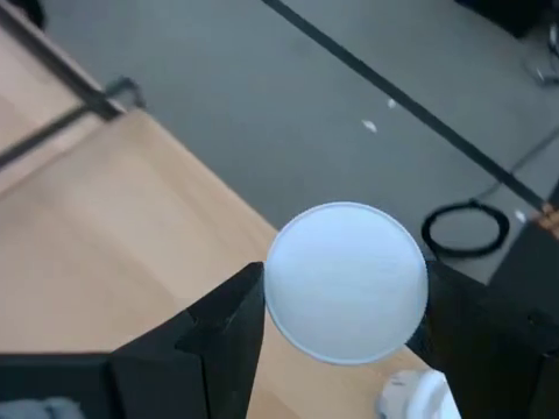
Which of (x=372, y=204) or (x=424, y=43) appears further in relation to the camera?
(x=424, y=43)

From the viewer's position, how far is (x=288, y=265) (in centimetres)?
10.6

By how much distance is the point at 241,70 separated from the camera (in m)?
1.63

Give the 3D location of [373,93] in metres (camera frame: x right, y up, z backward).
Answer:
(0.416, 0.512, -1.646)

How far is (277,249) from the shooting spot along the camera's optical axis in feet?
0.35

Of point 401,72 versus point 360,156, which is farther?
point 401,72

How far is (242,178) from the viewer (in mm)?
1430

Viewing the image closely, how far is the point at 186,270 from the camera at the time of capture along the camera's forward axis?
28.6 centimetres

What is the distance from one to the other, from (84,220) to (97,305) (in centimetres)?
6.7

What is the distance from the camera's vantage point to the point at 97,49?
1613mm

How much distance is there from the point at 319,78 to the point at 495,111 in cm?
82.3

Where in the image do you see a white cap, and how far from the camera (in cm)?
(346,281), 10.3 cm

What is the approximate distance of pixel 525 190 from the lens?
1.51 m

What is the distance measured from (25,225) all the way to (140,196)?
0.271ft

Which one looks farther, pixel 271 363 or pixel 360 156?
pixel 360 156

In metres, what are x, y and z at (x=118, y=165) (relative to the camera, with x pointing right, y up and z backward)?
(-0.130, 0.035, -0.315)

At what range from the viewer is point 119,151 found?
0.32 meters

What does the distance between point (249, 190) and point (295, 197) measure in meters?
0.17
